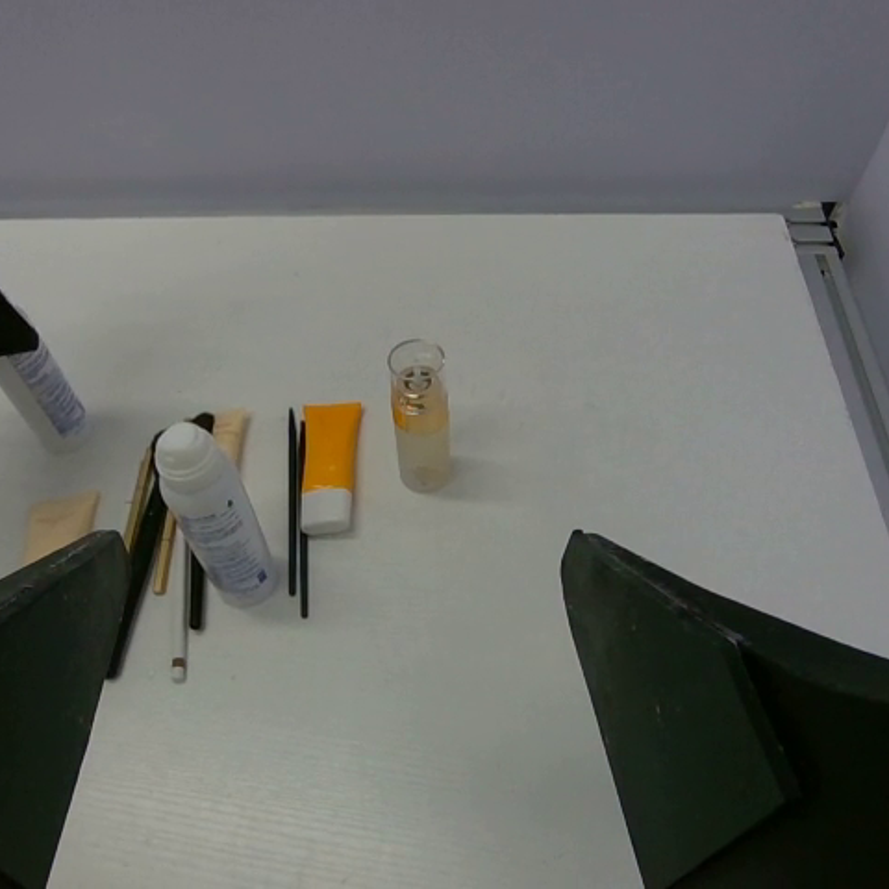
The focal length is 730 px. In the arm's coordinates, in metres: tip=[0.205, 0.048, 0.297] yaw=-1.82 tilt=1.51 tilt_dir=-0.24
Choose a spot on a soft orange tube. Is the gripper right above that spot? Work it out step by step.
Soft orange tube: at (332, 425)
Spot straight below the gripper: (415, 826)
Offset right in the image ≈ -0.047 m
Offset up in the image ≈ 0.271 m
Image right, in the arm's axes = (cos(yaw), sin(yaw)) = (cos(-1.82), sin(-1.82)) = (-0.247, -0.969)
Image up, in the arm's axes = (-sin(yaw), cos(yaw)) = (0.969, -0.247)
Move = offset right × image right + offset up × image up = -0.047 × (-0.247, -0.969) + 0.271 × (0.969, -0.247) = (0.274, -0.021) m
Goal = tip + move = (0.205, 0.048) + (0.274, -0.021) = (0.479, 0.027) m
Distance to move = √(0.274² + (-0.021)²) = 0.275 m
Lined up (within 0.02 m)? 0.275 ≥ 0.02, so no
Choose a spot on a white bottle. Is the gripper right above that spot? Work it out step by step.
White bottle: at (204, 491)
Spot straight below the gripper: (415, 826)
Offset right in the image ≈ -0.096 m
Offset up in the image ≈ 0.138 m
Image right, in the arm's axes = (cos(yaw), sin(yaw)) = (cos(-1.82), sin(-1.82)) = (-0.247, -0.969)
Image up, in the arm's axes = (-sin(yaw), cos(yaw)) = (0.969, -0.247)
Move = offset right × image right + offset up × image up = -0.096 × (-0.247, -0.969) + 0.138 × (0.969, -0.247) = (0.157, 0.059) m
Goal = tip + move = (0.205, 0.048) + (0.157, 0.059) = (0.362, 0.107) m
Distance to move = √(0.157² + 0.059²) = 0.168 m
Lined up (within 0.02 m)? 0.168 ≥ 0.02, so no
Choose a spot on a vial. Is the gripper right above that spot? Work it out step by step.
Vial: at (413, 362)
Spot straight below the gripper: (415, 826)
Offset right in the image ≈ 0.017 m
Offset up in the image ≈ 0.233 m
Image right, in the arm's axes = (cos(yaw), sin(yaw)) = (cos(-1.82), sin(-1.82)) = (-0.247, -0.969)
Image up, in the arm's axes = (-sin(yaw), cos(yaw)) = (0.969, -0.247)
Move = offset right × image right + offset up × image up = 0.017 × (-0.247, -0.969) + 0.233 × (0.969, -0.247) = (0.222, -0.074) m
Goal = tip + move = (0.205, 0.048) + (0.222, -0.074) = (0.427, -0.026) m
Distance to move = √(0.222² + (-0.074)²) = 0.234 m
Lined up (within 0.02 m)? 0.234 ≥ 0.02, so no
